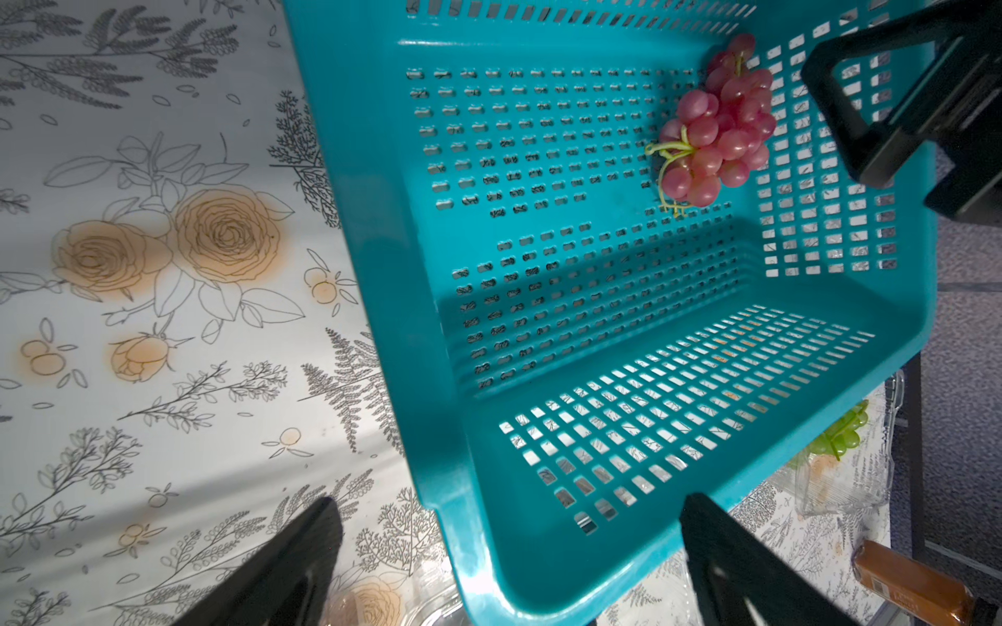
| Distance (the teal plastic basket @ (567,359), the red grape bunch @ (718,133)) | 18.6 centimetres. |
